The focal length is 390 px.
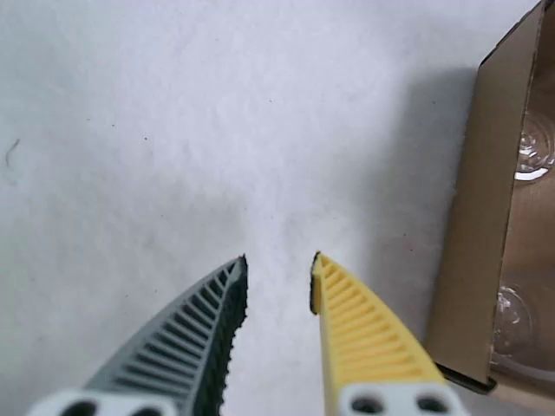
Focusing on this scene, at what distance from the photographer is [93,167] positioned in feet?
0.59

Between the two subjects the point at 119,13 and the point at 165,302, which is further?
the point at 119,13

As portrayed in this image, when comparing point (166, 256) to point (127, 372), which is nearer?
point (127, 372)

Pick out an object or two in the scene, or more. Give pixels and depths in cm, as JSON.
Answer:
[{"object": "box wall", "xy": [473, 235], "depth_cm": 15.3}]

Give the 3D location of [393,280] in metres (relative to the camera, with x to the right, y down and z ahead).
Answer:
(0.051, 0.032, 0.173)

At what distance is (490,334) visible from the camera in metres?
0.12

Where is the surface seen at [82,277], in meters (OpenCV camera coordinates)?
(-0.084, 0.030, 0.169)

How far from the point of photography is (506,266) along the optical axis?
173mm

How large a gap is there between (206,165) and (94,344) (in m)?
0.09

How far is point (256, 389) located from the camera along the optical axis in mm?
162

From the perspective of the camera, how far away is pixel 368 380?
80 millimetres

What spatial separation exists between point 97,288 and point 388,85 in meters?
0.16

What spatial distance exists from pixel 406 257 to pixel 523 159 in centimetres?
7.2

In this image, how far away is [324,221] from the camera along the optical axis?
0.18 meters

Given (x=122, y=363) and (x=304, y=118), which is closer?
(x=122, y=363)

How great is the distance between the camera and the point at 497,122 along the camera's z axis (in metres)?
0.16

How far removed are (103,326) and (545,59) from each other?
0.22 meters

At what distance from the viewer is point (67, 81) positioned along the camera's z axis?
0.19 m
